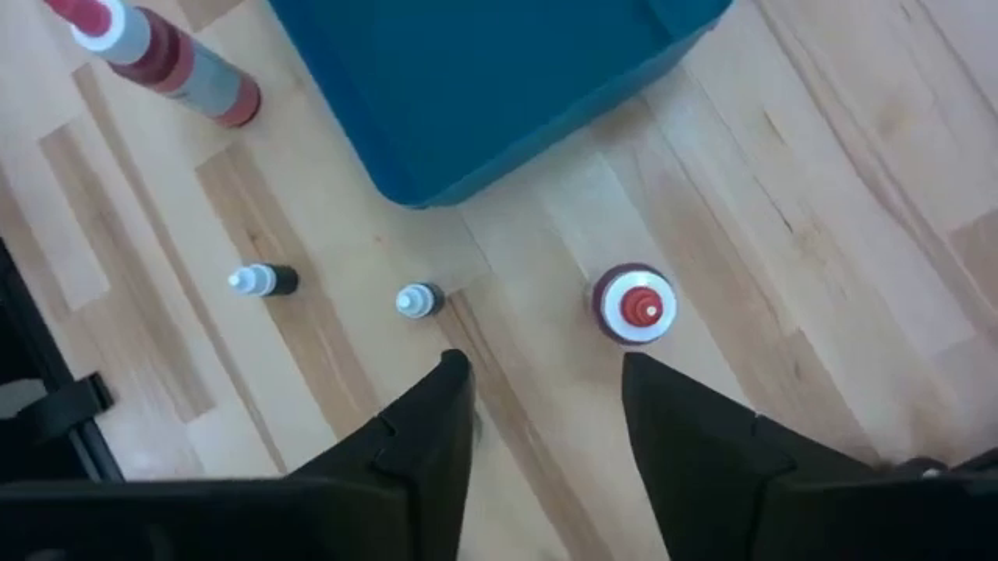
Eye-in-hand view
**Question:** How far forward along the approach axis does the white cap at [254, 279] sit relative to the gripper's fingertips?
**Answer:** 0.161 m

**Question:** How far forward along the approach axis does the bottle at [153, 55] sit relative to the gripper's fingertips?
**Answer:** 0.164 m

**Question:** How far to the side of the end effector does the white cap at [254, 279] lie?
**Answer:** 0.144 m to the left

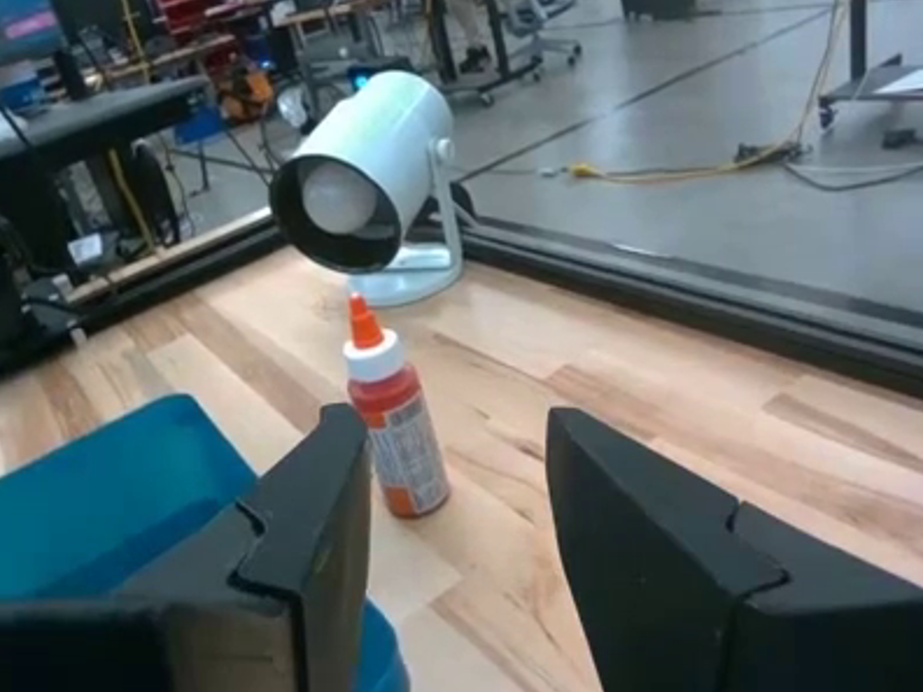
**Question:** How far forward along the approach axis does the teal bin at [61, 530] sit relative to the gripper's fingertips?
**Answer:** 0.256 m

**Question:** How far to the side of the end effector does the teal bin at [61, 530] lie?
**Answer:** 0.194 m to the left

